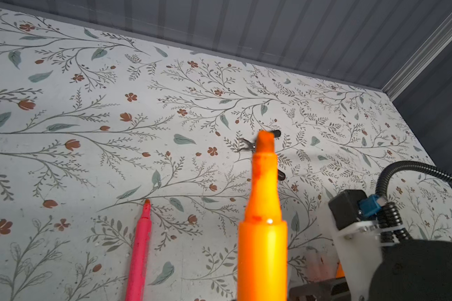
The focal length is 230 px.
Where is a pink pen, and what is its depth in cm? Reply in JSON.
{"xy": [138, 270], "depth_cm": 23.0}
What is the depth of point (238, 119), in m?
0.42
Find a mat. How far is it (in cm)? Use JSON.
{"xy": [33, 151], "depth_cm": 26.2}
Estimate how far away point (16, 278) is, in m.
0.20
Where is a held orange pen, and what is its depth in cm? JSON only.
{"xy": [262, 259], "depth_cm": 6.7}
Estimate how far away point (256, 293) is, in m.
0.07
